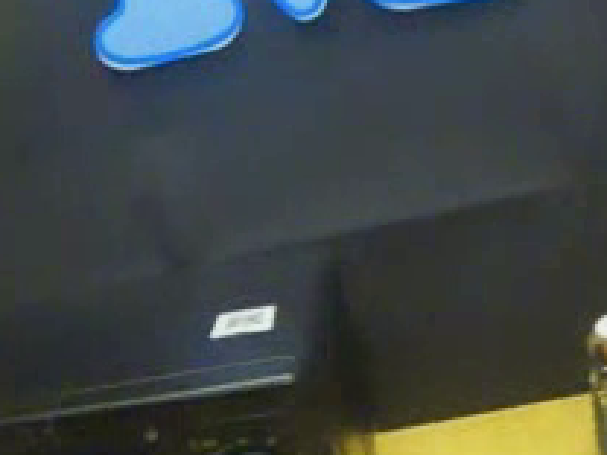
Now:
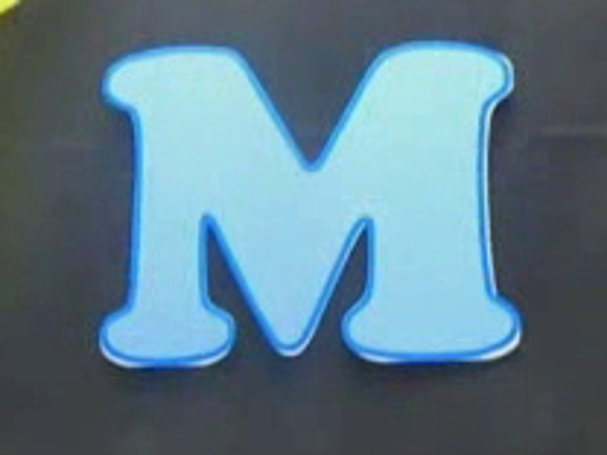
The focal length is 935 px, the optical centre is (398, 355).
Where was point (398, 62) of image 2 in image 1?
out of view
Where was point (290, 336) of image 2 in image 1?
[304, 1]
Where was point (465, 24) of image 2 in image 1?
out of view
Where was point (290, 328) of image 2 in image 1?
out of view
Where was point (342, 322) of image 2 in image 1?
out of view
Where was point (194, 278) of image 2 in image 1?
out of view
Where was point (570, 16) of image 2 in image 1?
out of view
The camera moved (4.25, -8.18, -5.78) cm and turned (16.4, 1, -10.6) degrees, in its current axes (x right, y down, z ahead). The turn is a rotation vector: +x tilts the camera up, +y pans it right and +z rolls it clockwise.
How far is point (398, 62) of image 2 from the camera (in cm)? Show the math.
In image 1: out of view, so can't triangulate
Depth by eye ~ 71.6 cm
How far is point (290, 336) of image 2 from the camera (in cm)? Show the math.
In image 1: (304, 1)
Lens distortion: too large to triangulate
Depth by eye ~ 69.7 cm
